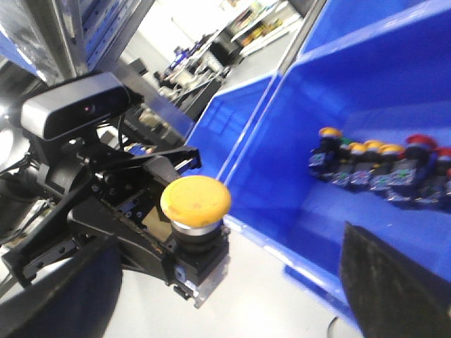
- Looking at the image, does the yellow button seen at x=194, y=201 sit to the right of the end effector? Answer yes or no.
- No.
- Compute the distance along the gripper's forward axis from the finger tips to the yellow button seen at x=194, y=201.
- 6.8 cm.
